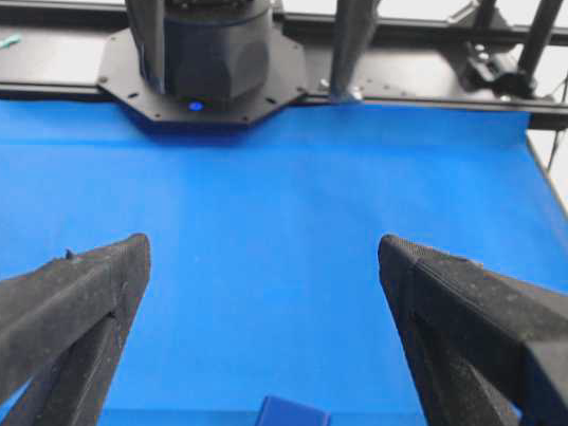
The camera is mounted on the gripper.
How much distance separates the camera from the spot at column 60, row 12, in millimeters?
732mm

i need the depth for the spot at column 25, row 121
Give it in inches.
23.4in

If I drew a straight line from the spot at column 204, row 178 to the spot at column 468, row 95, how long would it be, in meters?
0.306m

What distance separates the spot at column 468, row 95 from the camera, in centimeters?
70.7cm

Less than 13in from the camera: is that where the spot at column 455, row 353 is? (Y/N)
Y

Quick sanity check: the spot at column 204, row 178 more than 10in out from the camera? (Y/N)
Y

